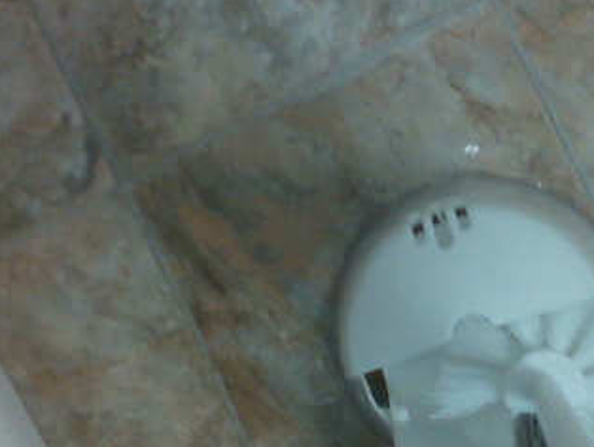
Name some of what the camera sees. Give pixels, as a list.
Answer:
- toilet brush [543, 381]

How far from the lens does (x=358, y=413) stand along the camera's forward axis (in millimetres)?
525

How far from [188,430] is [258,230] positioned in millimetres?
98

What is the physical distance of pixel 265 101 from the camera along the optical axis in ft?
1.755

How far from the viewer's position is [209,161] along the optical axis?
0.539 m

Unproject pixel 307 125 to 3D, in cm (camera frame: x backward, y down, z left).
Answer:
(-53.1, -4.5, -0.5)

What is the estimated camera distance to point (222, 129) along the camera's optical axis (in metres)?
0.538

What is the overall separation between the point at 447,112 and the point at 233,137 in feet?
0.327

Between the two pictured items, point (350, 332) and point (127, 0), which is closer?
point (350, 332)

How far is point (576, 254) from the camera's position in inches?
14.06

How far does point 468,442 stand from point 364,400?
10.9cm

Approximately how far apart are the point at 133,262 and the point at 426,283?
223 millimetres

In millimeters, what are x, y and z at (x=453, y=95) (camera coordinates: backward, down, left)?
(-519, -58, -71)

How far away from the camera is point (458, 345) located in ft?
1.169

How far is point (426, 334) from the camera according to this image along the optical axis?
0.350 metres

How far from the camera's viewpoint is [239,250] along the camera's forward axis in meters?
0.536
